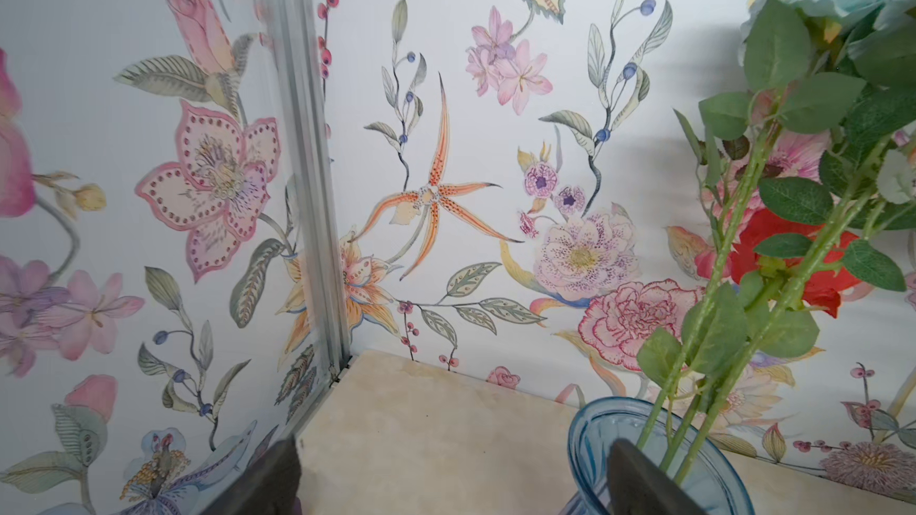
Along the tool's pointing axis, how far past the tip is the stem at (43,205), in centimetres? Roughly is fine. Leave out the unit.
18
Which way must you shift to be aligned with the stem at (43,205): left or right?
left
